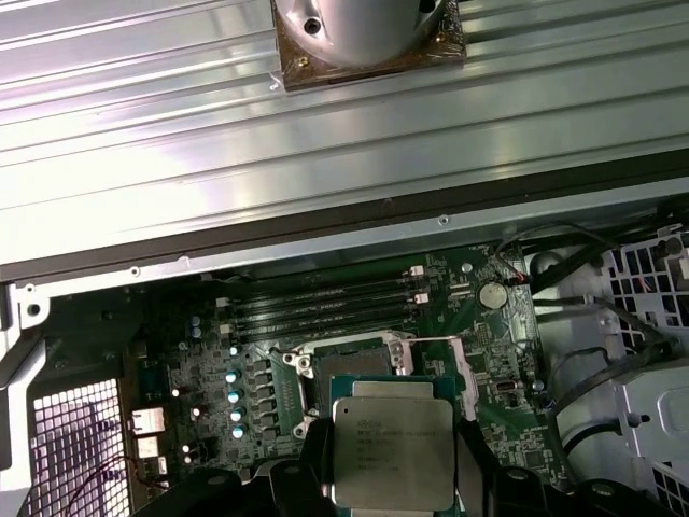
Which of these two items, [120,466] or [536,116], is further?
[536,116]

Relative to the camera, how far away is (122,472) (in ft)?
0.953

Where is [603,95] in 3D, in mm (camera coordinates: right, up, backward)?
(220, 144, -355)

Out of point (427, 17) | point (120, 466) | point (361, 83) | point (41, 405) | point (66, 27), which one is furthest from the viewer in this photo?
point (66, 27)

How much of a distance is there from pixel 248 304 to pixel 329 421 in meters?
0.200

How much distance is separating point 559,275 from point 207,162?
30.9 centimetres

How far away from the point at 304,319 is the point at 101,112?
27.3 centimetres

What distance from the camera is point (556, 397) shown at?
0.324m

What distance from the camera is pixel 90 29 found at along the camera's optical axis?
40.1 centimetres

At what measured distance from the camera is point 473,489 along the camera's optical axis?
0.117 meters

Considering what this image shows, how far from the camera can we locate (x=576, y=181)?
18.0cm

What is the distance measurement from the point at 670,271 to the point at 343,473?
0.785 feet

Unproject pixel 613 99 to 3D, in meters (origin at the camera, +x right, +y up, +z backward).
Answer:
(0.227, 0.140, -0.354)

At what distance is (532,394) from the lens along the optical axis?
12.36 inches

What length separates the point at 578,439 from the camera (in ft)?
1.024

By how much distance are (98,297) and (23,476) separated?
93mm

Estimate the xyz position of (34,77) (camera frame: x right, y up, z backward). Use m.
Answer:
(-0.292, 0.180, -0.400)

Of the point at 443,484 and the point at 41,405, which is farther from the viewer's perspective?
the point at 41,405

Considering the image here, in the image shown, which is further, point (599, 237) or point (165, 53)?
point (165, 53)

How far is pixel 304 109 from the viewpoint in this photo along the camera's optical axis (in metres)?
0.375

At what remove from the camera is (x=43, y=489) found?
0.232 metres

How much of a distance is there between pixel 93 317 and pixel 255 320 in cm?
11.8

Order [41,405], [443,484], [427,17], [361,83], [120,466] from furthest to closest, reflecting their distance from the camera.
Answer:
[361,83] > [427,17] > [120,466] > [41,405] > [443,484]
